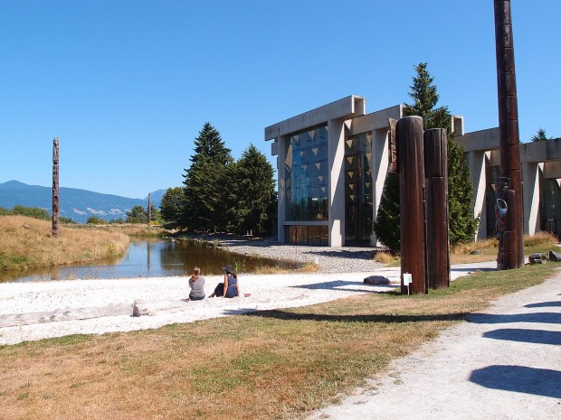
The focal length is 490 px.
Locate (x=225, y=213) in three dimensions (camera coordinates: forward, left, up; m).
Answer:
(58.97, 6.59, -0.44)

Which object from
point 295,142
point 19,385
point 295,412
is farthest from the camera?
point 295,142

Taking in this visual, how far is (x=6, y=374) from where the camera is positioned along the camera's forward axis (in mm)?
6508

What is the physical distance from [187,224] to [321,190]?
32.5 m

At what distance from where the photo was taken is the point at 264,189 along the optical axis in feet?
189

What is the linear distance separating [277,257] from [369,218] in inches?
392

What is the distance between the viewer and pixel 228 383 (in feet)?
18.9

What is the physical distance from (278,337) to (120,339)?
2.76m

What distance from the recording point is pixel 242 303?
1231cm

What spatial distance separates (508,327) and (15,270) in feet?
88.5

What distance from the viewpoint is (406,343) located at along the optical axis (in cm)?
693

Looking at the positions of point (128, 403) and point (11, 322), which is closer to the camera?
point (128, 403)

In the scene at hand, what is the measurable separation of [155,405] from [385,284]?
473 inches

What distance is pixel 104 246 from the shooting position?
37.6 metres

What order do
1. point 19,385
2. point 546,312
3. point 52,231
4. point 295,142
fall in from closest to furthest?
point 19,385 < point 546,312 < point 52,231 < point 295,142

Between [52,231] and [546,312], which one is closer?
[546,312]

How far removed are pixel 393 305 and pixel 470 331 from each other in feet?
11.0

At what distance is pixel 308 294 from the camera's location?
13.9m

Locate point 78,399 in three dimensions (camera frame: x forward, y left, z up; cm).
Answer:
(545, 225, -211)

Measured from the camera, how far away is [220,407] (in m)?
4.99

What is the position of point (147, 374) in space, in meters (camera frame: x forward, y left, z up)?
(6.29, 1.71, -2.11)

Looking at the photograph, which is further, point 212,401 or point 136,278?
point 136,278

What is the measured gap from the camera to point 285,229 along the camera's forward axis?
49312mm
